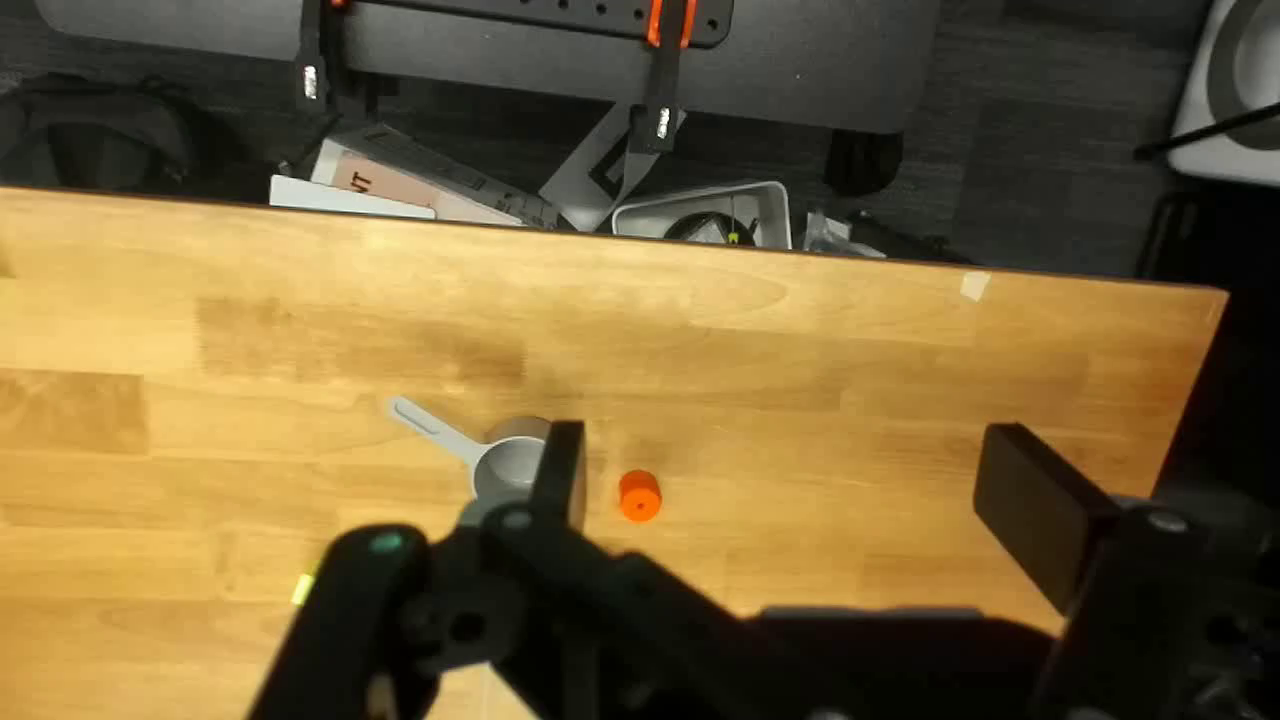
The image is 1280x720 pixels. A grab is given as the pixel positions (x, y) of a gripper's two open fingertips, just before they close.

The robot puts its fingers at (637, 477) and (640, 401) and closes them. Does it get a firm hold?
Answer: No

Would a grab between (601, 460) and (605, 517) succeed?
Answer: No

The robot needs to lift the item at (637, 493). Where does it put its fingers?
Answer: [[608, 493], [668, 483]]

